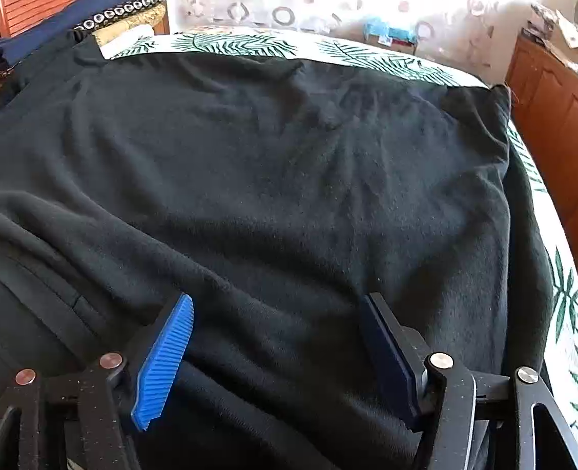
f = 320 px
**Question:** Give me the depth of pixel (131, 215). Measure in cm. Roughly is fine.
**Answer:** 15

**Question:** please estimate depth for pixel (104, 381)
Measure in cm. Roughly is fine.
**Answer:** 6

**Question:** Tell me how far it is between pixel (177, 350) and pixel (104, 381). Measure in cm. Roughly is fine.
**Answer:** 3

